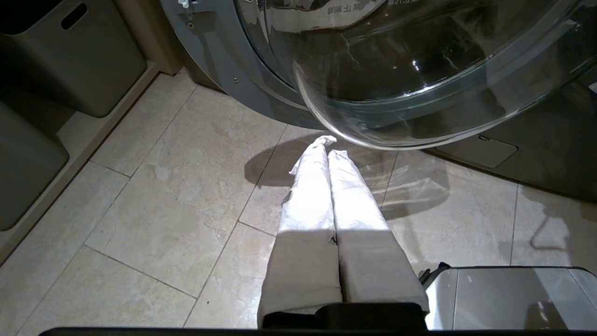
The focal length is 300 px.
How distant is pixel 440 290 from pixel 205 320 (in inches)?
20.92

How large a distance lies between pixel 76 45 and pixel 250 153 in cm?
54.3

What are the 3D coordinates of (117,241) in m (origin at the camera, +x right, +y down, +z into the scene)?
(-0.506, 0.189, 0.821)

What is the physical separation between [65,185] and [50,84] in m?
0.301

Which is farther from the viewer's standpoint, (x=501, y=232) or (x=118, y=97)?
(x=118, y=97)

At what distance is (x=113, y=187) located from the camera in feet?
2.891

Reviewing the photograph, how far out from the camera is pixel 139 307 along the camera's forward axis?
72.8 centimetres

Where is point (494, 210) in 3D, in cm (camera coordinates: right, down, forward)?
(52.0, 10.3, 79.9)

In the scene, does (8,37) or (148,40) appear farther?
(148,40)

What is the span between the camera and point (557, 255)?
741 mm

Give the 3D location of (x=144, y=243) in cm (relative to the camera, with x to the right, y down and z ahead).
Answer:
(-42.2, 19.4, 80.9)

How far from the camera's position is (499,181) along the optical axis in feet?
2.746

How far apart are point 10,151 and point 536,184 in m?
1.379

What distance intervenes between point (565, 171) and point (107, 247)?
3.914ft

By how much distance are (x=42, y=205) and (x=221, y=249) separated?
1.801 feet

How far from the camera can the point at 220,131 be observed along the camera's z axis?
956 millimetres

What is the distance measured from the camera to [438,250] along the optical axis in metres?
0.756

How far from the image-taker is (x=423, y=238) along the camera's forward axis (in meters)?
0.771

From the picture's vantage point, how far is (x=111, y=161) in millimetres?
922

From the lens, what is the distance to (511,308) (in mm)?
467
